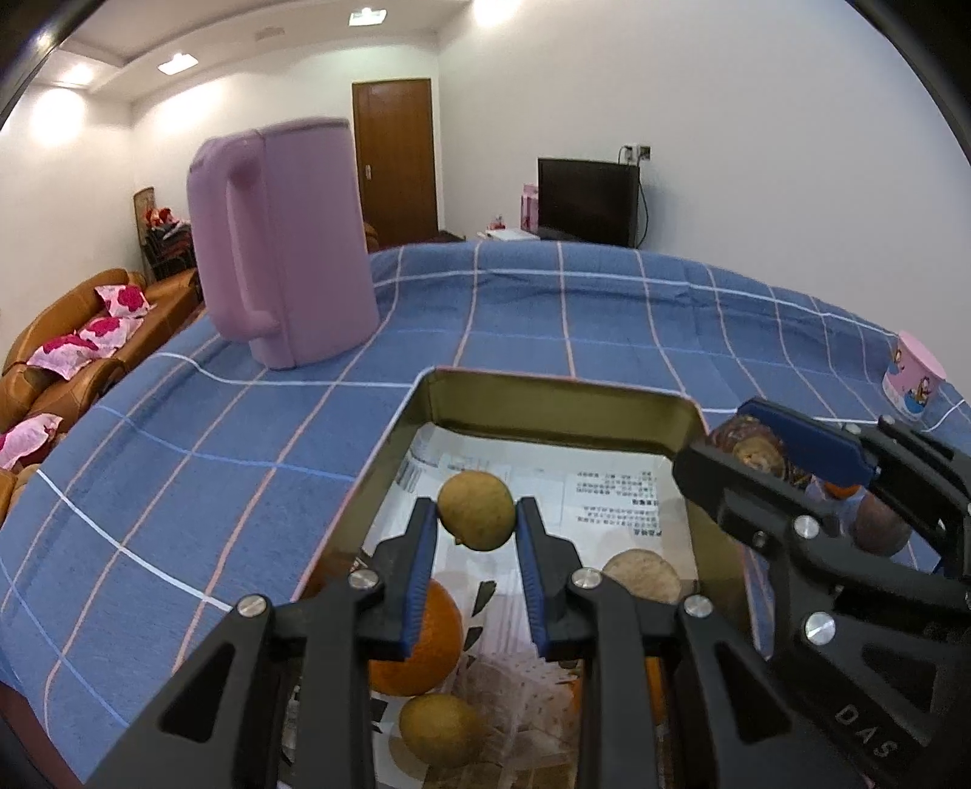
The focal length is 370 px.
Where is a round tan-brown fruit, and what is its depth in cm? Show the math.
Location: (477, 510)
Edge pixels: (476, 471), (476, 550)
Size in pixels = 550 − 471 = 79 px
Actual size ≈ 2.5 cm
Depth = focal length × actual size / size in pixels = 370 × 2.5 / 79 = 11.7 cm
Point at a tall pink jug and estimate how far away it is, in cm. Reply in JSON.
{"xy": [274, 204], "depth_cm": 21.9}
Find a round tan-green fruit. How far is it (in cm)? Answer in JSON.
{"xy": [443, 729], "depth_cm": 8.2}
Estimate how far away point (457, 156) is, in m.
3.105
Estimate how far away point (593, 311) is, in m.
0.342
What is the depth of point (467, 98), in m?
2.483
